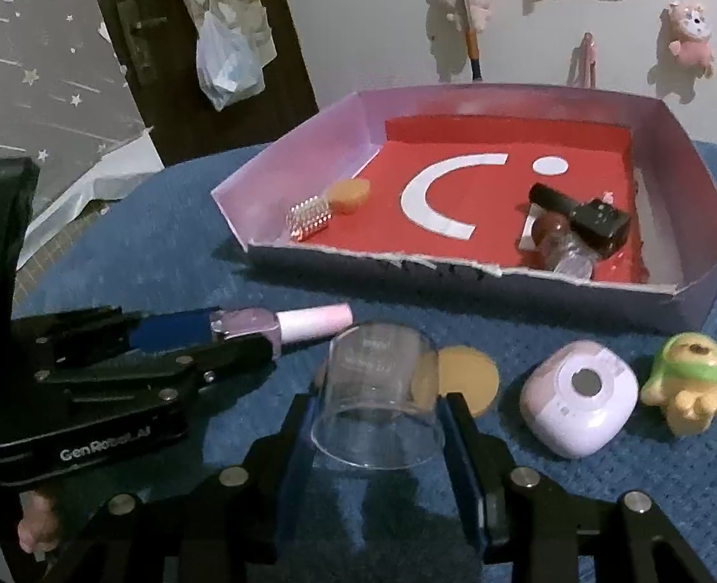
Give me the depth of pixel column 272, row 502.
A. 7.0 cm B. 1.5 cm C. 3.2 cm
A.
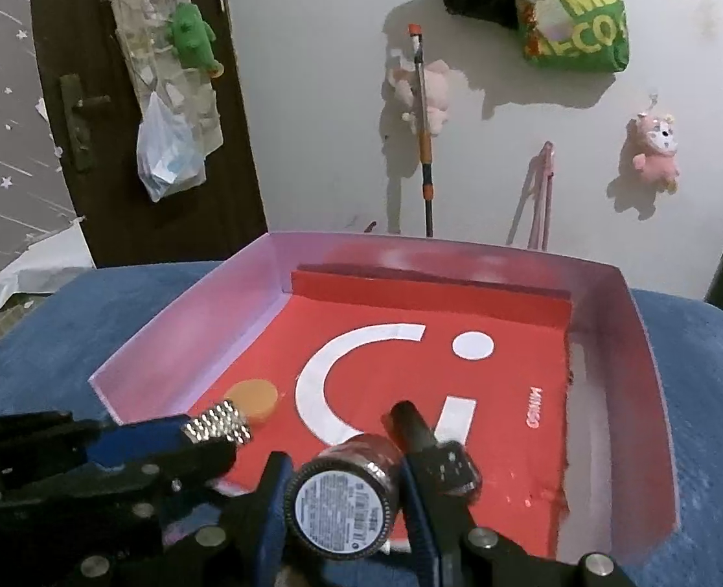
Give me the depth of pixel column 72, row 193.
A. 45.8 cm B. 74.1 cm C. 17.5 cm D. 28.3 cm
B.
